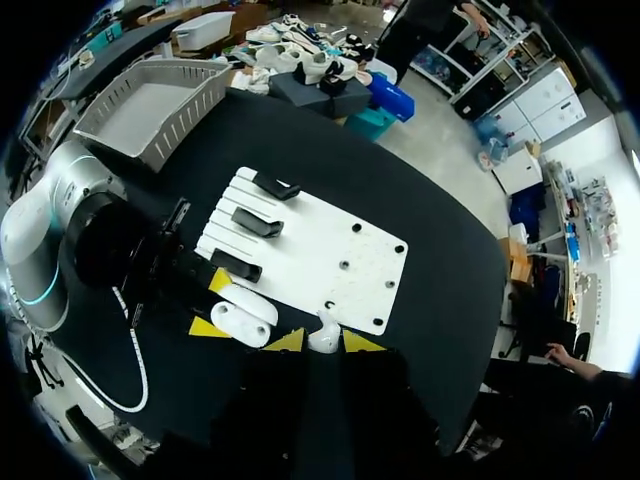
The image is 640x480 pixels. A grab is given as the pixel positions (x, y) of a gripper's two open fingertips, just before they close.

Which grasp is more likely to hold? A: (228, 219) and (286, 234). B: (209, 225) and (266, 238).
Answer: A

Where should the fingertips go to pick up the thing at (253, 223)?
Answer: [[250, 241], [263, 213]]

